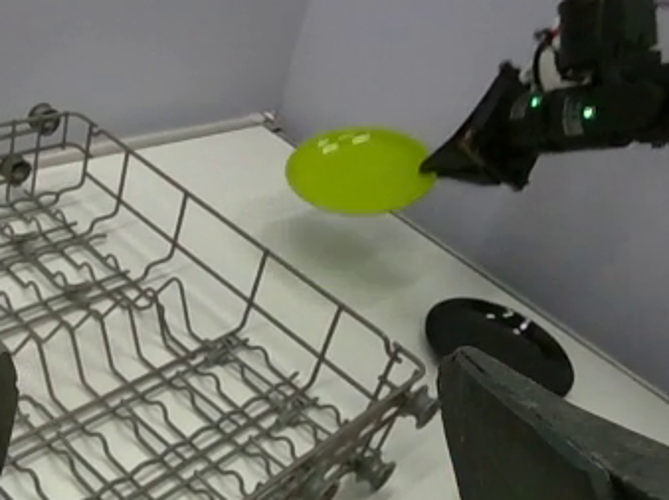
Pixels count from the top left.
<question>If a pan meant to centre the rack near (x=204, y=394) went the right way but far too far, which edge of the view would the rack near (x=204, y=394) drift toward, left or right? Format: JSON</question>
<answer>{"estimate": "right"}</answer>
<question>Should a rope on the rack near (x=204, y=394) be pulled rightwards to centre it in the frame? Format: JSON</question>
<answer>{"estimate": "yes"}</answer>
